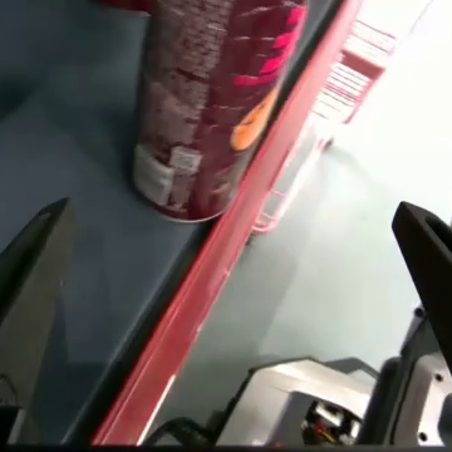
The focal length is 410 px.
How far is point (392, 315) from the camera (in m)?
1.379
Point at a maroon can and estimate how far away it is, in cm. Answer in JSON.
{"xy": [220, 42], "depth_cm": 14.9}
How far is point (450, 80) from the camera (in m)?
1.794
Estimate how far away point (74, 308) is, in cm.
20.7
